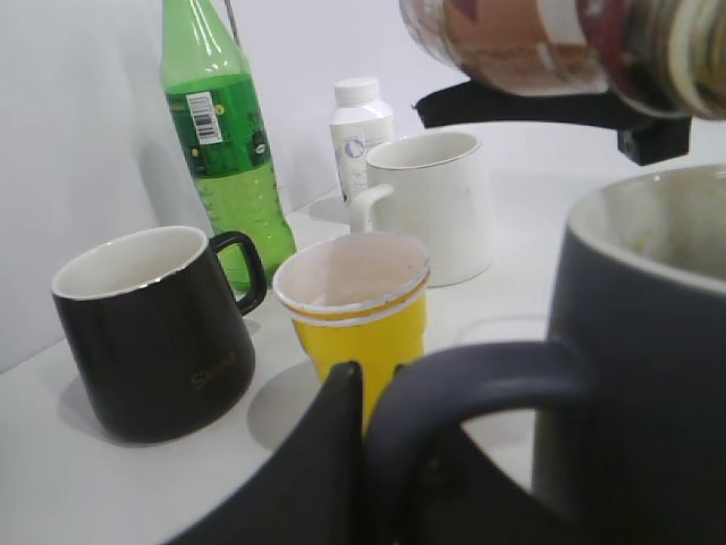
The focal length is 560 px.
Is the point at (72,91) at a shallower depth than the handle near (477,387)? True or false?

false

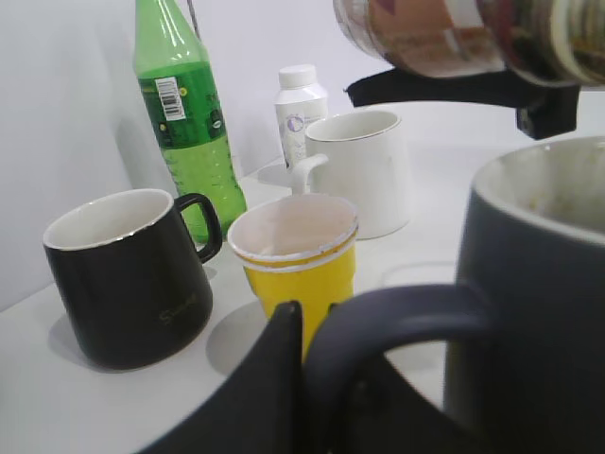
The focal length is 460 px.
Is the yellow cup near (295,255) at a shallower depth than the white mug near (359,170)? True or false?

true

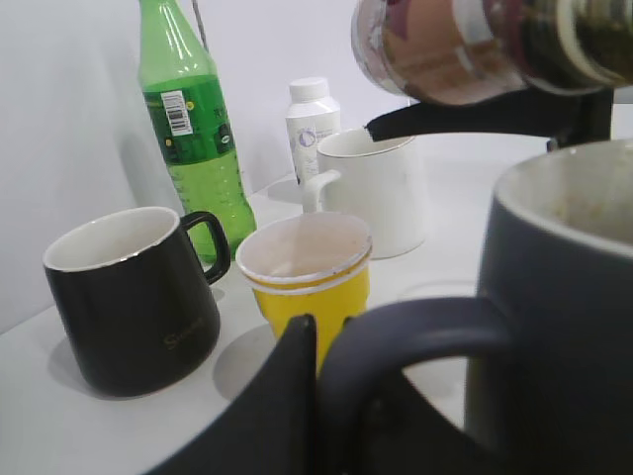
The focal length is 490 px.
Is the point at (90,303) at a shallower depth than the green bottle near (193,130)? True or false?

true

